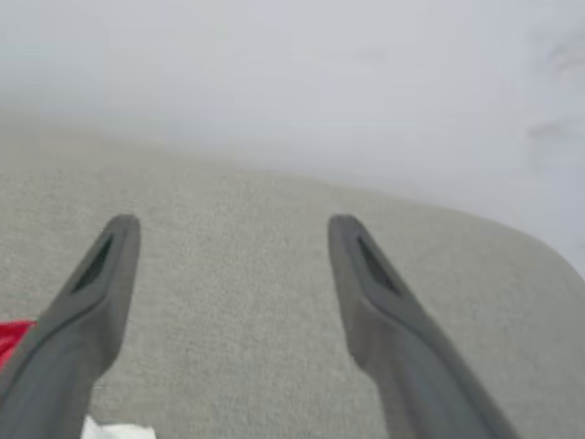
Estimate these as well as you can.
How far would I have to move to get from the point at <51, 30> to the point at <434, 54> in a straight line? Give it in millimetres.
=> 446
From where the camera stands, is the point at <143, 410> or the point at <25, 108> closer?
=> point at <143, 410>
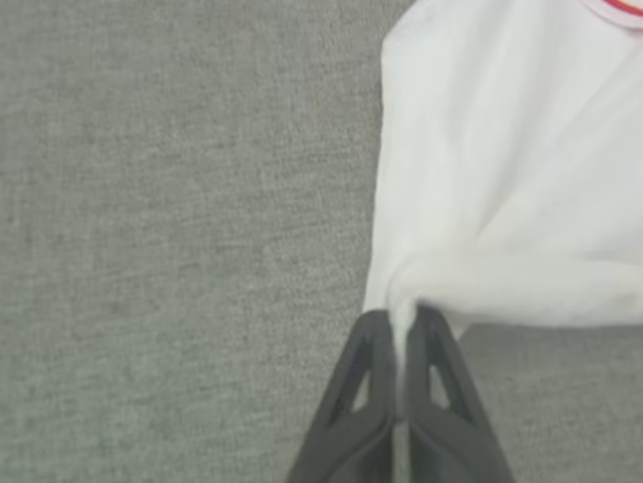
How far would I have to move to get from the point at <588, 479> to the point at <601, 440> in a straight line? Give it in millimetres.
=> 9
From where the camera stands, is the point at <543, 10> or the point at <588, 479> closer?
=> point at <588, 479>
